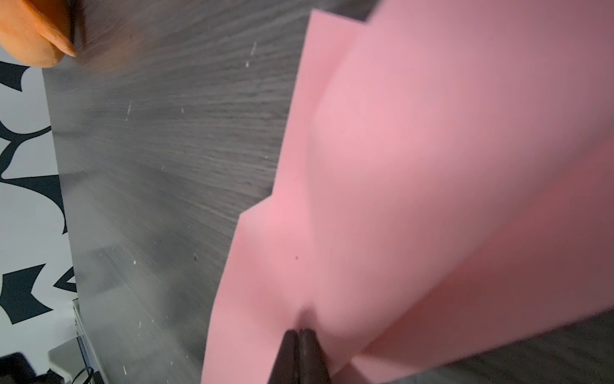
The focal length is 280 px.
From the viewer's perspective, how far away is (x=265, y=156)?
9.8 centimetres

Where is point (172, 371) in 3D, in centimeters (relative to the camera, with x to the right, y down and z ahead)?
(-9.6, 11.9, 20.4)

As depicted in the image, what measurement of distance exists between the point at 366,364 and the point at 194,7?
136 mm

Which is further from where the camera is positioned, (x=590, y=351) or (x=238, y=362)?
(x=238, y=362)

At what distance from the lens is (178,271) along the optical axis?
168 millimetres

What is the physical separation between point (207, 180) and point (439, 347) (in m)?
0.104

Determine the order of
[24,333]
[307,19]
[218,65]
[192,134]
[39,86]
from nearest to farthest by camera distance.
1. [307,19]
2. [218,65]
3. [192,134]
4. [39,86]
5. [24,333]

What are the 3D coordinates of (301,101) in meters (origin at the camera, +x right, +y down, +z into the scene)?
(-0.002, -0.024, 0.080)

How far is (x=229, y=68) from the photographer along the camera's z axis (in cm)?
10.3

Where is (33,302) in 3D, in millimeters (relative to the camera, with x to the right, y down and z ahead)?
(-544, 205, 559)

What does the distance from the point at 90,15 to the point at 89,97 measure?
71 millimetres

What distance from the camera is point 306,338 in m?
0.087

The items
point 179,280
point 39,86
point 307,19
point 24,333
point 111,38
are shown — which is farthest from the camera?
point 24,333

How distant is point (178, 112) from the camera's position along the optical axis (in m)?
0.137

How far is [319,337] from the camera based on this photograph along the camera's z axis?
0.297 ft

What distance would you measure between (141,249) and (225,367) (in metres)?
0.122

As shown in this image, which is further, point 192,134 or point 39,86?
point 39,86

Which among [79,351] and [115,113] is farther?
[79,351]

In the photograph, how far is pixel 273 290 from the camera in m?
0.103

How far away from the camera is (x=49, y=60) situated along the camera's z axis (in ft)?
0.881

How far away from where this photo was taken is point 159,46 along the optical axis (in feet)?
0.459

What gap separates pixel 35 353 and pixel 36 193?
1.030 feet

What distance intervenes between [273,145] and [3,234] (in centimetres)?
69.1
